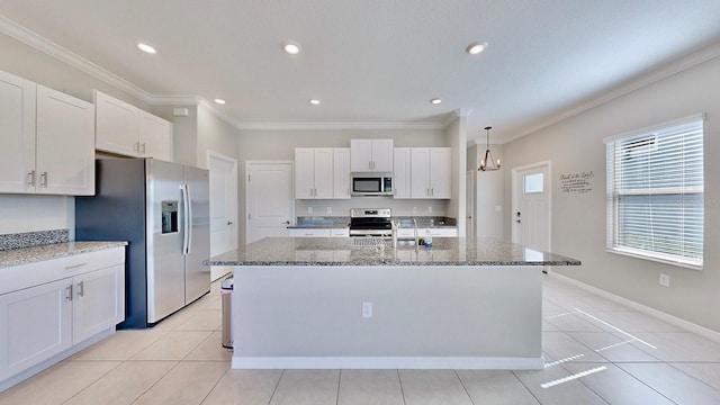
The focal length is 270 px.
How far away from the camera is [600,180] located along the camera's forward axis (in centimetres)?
361

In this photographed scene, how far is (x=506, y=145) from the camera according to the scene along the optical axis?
5906 millimetres

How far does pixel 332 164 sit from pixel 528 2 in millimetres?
3278

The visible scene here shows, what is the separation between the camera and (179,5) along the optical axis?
1.91 metres

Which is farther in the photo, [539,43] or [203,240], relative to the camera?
[203,240]

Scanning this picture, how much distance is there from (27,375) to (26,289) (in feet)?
2.15

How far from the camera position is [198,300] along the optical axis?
11.0 feet

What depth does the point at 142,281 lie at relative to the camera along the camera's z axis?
8.67 feet

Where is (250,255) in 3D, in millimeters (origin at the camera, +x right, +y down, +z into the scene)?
(-819, 399, 1987)

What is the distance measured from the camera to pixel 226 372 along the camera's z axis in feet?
6.54

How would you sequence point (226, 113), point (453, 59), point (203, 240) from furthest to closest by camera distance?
point (226, 113)
point (203, 240)
point (453, 59)

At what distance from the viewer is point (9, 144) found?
1985mm

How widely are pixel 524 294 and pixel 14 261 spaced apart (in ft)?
11.7

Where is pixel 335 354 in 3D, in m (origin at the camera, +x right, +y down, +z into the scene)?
(-0.19, 1.17, 2.04)

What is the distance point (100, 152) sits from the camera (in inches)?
112

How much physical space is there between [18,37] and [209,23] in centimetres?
166

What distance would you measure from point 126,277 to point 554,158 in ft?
19.7

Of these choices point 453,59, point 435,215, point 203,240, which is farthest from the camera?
point 435,215

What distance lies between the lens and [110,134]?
2750 millimetres

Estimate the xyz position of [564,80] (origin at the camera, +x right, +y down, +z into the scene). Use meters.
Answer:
(2.34, -1.40, 3.05)

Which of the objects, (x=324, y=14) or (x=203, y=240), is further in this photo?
(x=203, y=240)

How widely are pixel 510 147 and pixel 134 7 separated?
20.4ft

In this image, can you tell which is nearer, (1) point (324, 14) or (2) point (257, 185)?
(1) point (324, 14)
